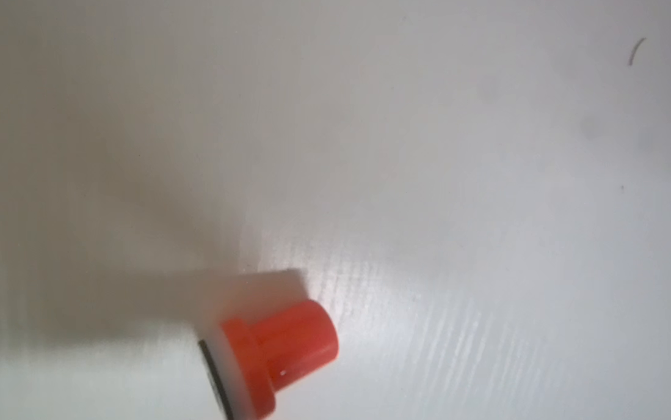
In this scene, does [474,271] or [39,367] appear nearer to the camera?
[39,367]

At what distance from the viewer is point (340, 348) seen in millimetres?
134

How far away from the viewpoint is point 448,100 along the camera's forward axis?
122 mm

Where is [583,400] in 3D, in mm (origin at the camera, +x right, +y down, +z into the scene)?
(95, 70, 181)

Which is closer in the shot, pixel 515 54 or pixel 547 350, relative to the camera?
pixel 515 54

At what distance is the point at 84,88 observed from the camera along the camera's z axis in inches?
3.44

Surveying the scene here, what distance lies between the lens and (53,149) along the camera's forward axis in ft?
0.29

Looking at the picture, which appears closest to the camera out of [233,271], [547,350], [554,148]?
[233,271]

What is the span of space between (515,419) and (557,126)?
10.4 centimetres

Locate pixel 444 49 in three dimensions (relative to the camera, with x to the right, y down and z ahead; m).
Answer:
(0.027, -0.040, 0.117)

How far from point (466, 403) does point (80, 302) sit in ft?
0.45

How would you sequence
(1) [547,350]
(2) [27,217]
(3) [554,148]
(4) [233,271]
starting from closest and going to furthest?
(2) [27,217] → (4) [233,271] → (3) [554,148] → (1) [547,350]

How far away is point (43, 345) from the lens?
99 mm

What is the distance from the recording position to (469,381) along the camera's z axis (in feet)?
0.51

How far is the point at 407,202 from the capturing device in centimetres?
12.7

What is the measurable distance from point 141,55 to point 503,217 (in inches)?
4.52

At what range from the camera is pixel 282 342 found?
11.5cm

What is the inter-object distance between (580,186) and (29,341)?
0.17 metres

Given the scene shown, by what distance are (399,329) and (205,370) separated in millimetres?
64

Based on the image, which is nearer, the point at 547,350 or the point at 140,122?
the point at 140,122

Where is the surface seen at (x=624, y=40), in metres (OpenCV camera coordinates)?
(0.082, -0.046, 0.138)

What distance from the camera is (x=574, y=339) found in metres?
0.17

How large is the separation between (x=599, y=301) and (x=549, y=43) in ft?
0.30
